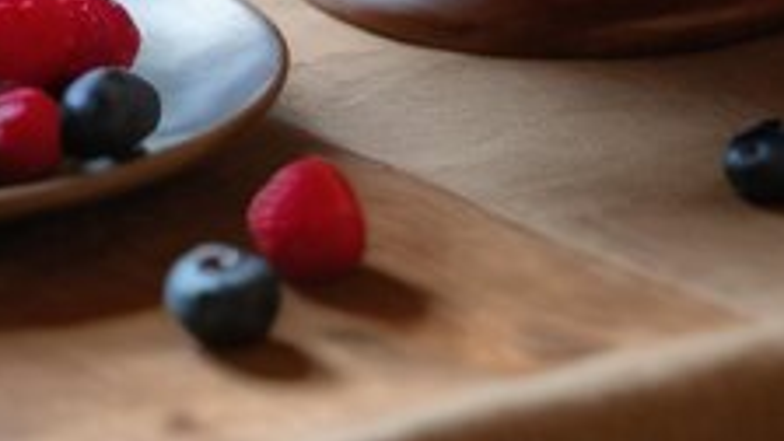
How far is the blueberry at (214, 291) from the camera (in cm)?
97.9
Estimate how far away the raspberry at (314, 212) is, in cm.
100.4
